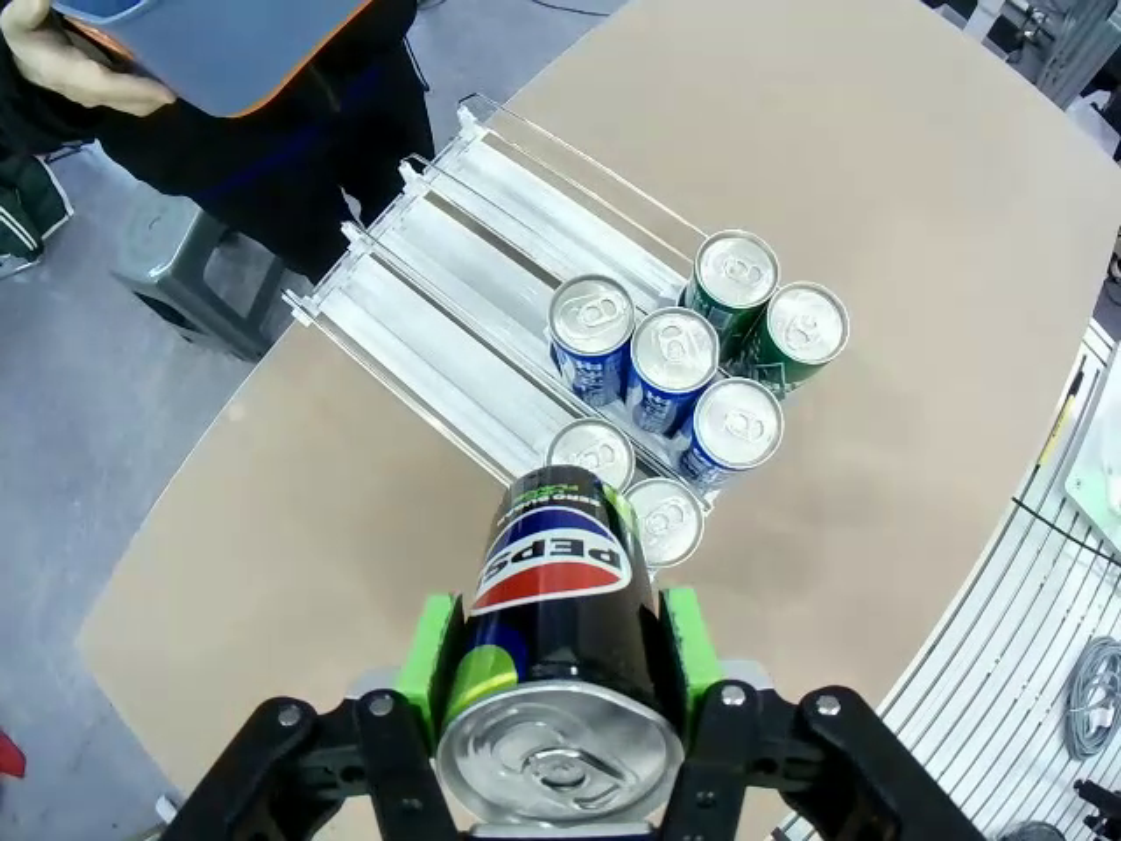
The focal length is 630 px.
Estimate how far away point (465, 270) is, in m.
0.52
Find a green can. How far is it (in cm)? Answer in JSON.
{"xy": [799, 337], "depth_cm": 35.0}
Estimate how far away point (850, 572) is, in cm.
45.8
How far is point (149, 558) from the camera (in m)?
0.50
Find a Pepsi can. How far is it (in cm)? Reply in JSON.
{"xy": [675, 346], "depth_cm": 35.5}
